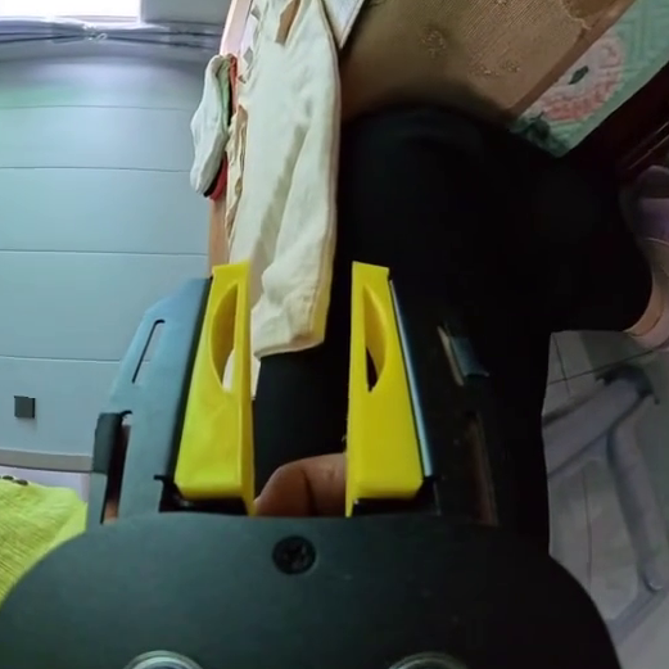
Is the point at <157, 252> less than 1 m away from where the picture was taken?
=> No.
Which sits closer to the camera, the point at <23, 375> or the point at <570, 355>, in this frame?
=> The point at <570, 355>.
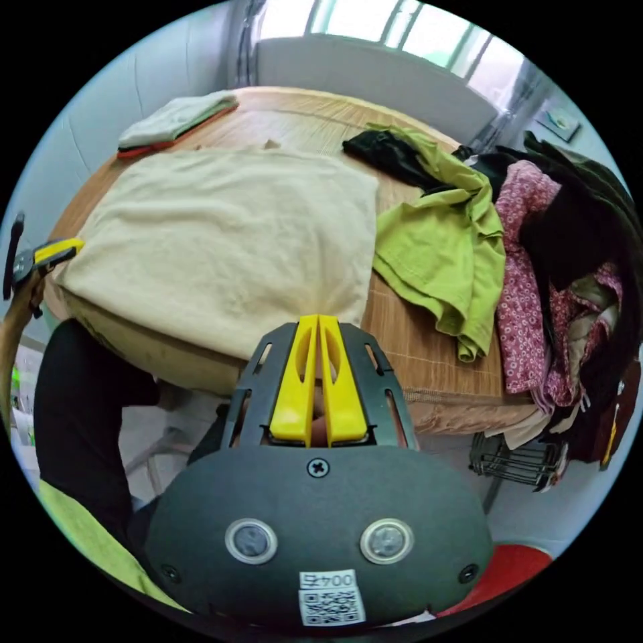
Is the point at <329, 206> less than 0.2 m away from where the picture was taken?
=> No.
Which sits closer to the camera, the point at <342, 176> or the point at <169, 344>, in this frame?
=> The point at <169, 344>.
